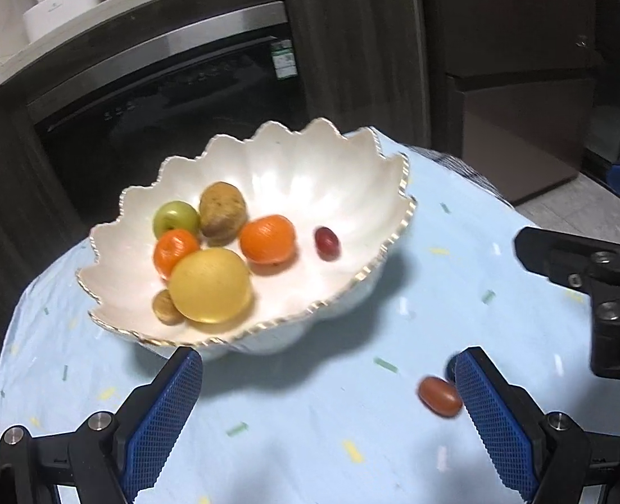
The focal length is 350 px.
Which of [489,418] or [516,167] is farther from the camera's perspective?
[516,167]

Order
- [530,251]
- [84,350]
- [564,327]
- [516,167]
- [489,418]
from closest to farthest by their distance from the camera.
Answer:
[489,418] < [530,251] < [564,327] < [84,350] < [516,167]

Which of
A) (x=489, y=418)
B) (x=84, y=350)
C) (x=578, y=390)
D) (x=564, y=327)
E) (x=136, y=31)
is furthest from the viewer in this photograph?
(x=136, y=31)

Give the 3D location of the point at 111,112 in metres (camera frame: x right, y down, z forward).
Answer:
(-0.419, -0.289, 0.594)

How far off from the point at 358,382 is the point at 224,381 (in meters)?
0.092

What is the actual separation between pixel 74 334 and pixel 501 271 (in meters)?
0.391

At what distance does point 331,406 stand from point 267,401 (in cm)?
4.2

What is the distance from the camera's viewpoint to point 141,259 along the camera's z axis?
0.311 m

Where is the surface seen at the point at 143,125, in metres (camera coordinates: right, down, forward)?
(-0.356, -0.268, 0.639)

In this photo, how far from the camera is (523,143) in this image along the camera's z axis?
85.7 cm

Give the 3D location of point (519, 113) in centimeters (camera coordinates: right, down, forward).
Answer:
(58.3, -39.4, 78.3)

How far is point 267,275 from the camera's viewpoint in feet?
0.935

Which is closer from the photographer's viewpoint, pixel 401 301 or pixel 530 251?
pixel 530 251

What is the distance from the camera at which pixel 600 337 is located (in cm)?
5.9

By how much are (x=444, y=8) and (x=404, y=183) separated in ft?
2.137

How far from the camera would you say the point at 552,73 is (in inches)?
29.75

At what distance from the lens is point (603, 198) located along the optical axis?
971mm

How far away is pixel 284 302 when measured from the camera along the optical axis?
258 millimetres

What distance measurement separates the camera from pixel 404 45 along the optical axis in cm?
71.4

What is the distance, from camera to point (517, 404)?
0.232ft

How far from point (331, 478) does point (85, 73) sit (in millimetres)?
765

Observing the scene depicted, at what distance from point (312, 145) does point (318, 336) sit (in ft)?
0.694

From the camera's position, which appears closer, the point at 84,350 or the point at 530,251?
the point at 530,251
